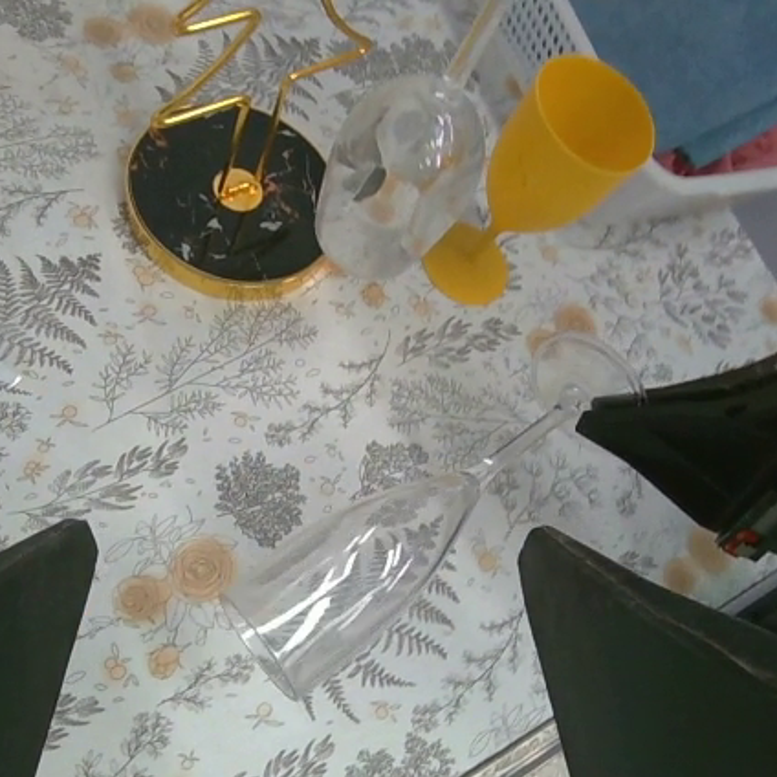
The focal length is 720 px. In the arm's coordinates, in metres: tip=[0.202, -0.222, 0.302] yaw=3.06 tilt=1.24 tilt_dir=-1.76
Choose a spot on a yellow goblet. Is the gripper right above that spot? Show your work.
Yellow goblet: at (541, 182)
Where the gripper would land: (162, 645)
Offset right in the image ≈ 0.192 m
Offset up in the image ≈ 0.263 m
Image right, in the arm's axes = (cos(yaw), sin(yaw)) = (cos(3.06), sin(3.06)) = (-0.997, 0.082)
Image up, in the arm's axes = (-sin(yaw), cos(yaw)) = (-0.082, -0.997)
Move = offset right × image right + offset up × image up = 0.192 × (-0.997, 0.082) + 0.263 × (-0.082, -0.997) = (-0.213, -0.246) m
New position = tip + move = (0.202, -0.222) + (-0.213, -0.246) = (-0.011, -0.468) m
Length of the move = √((-0.213)² + (-0.246)²) = 0.325 m
Lined up (within 0.02 m)? 0.325 ≥ 0.02, so no
